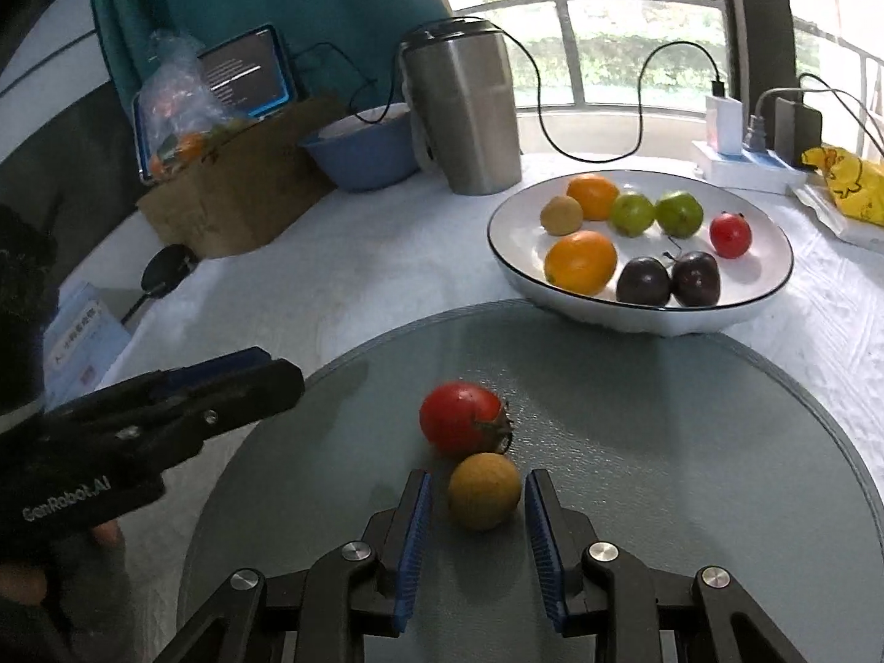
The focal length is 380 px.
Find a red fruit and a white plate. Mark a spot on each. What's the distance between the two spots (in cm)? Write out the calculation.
Red fruit: at (463, 418), depth ≈ 12.6 cm
White plate: at (521, 244), depth ≈ 21.3 cm
Offset in the image plane ≈ 9.8 cm
Depth offset = 21.3 − 12.6 = 8.7 cm
Distance = √(offset in the image plane² + depth offset²) = √(9.8² + 8.7²) = 13.1 cm
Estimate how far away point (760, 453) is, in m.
0.11
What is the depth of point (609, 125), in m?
1.39
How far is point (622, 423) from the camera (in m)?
0.14
